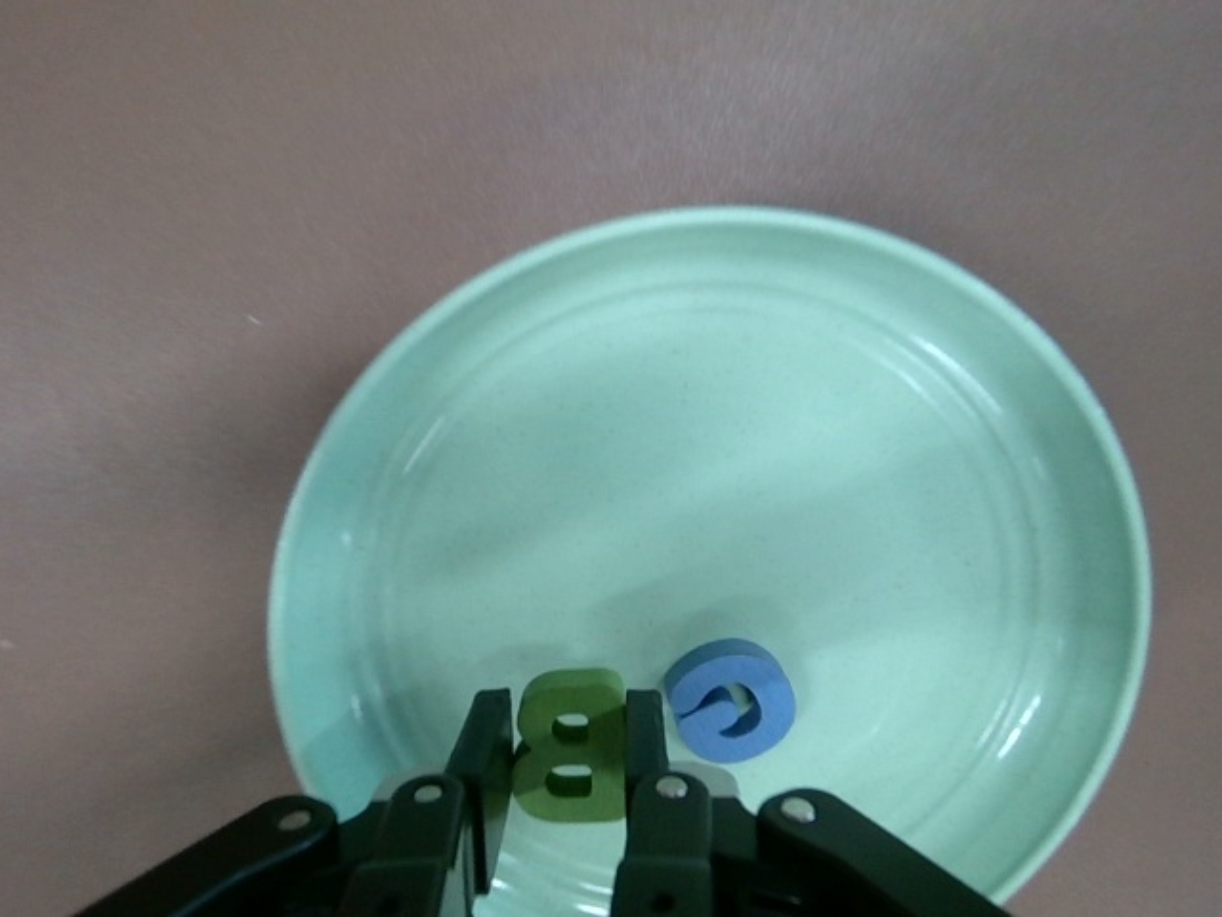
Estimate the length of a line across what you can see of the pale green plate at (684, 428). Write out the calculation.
Real span: about 18.6 cm
Edge pixels: (302, 479), (1148, 588)
Span in the image = sqrt((1148 - 302)^2 + (588 - 479)^2) = 853 px
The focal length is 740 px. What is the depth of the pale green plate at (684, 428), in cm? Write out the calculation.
Depth = focal length * real span / span in the image = 740 * 18.6 / 853 = 16.1 cm
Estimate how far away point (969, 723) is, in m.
0.192
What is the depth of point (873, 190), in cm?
16.9
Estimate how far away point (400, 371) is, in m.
0.152
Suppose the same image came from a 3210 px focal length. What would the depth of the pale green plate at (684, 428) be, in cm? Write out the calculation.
Depth = focal length * real span / span in the image = 3210 * 18.6 / 853 = 70.0 cm
